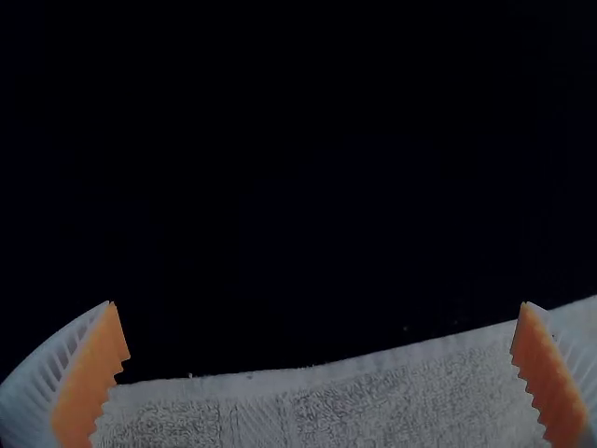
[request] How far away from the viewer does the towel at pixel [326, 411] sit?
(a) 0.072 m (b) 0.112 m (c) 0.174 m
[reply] c
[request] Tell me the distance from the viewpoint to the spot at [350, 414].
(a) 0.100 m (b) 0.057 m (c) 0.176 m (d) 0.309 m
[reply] c
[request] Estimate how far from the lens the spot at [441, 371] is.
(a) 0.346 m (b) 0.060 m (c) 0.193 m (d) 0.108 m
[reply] c
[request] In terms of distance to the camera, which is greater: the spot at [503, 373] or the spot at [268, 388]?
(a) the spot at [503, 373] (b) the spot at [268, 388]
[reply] a
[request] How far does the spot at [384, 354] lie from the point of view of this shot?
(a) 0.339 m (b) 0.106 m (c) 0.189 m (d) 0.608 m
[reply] c
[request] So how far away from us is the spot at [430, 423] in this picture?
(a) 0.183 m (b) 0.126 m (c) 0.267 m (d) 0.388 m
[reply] a
